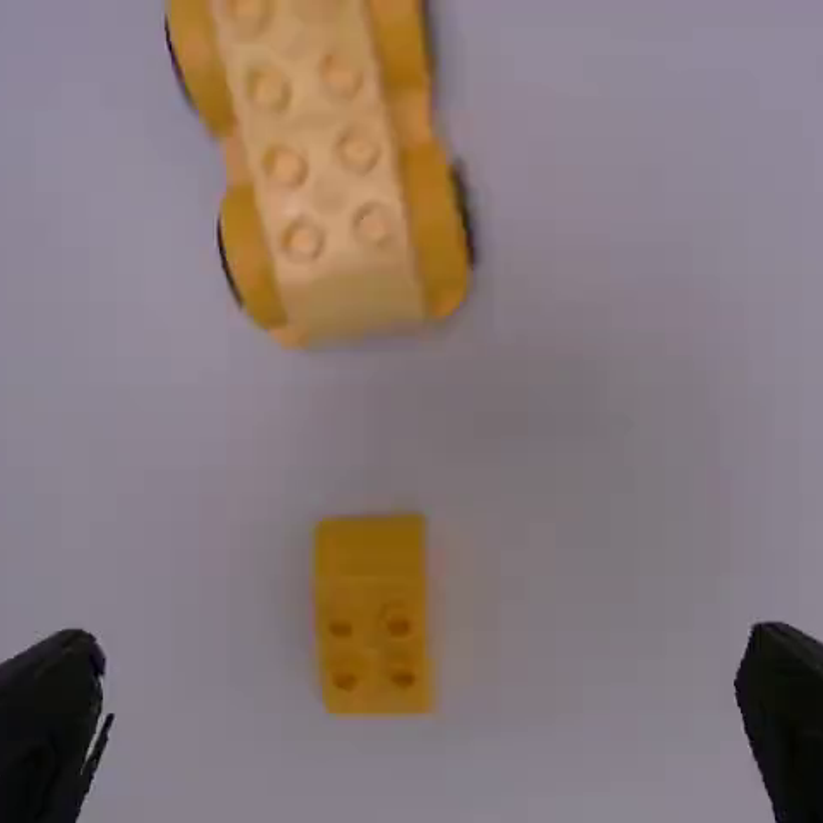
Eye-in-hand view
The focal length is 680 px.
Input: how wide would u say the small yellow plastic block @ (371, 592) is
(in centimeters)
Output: around 2.8 cm
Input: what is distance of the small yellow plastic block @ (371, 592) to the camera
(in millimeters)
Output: around 169 mm
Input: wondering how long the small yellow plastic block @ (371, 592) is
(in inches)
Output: around 2.0 in
